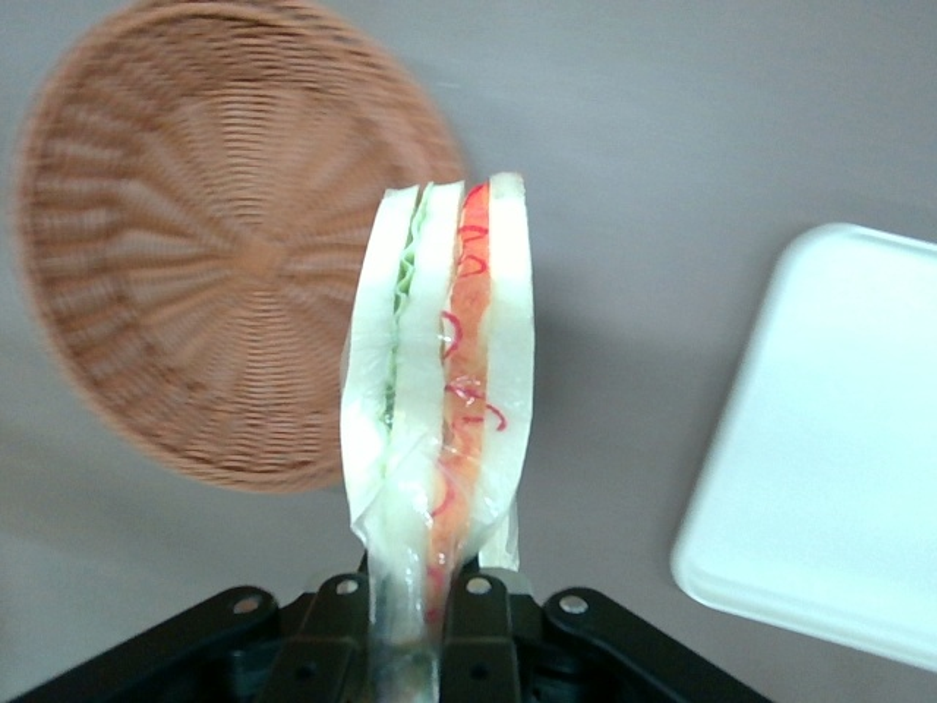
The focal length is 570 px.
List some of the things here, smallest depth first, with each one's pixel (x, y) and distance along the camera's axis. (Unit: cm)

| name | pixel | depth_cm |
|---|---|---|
| brown wicker basket | [202, 183] | 36.9 |
| white plastic tray | [813, 511] | 37.9 |

